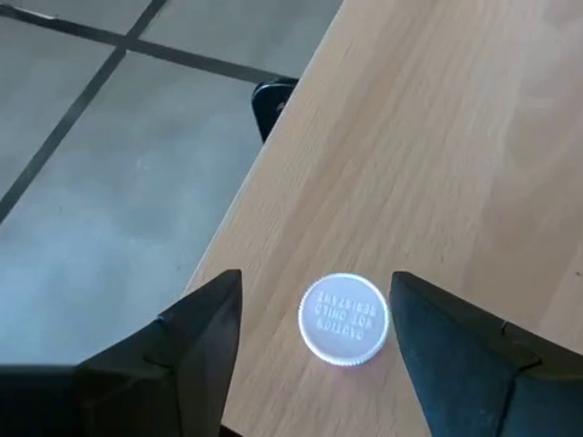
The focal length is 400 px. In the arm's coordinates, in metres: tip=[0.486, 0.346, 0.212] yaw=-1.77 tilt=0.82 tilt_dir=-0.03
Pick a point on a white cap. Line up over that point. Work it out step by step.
White cap: pixel (343, 308)
Where the gripper would land: (326, 297)
Gap right in the image ≈ 0.005 m
Gap up in the image ≈ -0.003 m
Image right, in the arm's axes = (cos(yaw), sin(yaw)) = (cos(-1.77), sin(-1.77)) = (-0.198, -0.980)
Image up, in the arm's axes = (-sin(yaw), cos(yaw)) = (0.980, -0.198)
Move = gap right × image right + gap up × image up = 0.005 × (-0.198, -0.980) + (-0.003) × (0.980, -0.198) = (-0.004, -0.004) m
Target = tip + move = (0.486, 0.346) + (-0.004, -0.004) = (0.482, 0.342) m
Distance to move = √((-0.004)² + (-0.004)²) = 0.006 m
Lined up already (within 0.02 m)? 0.006 < 0.02, so yes
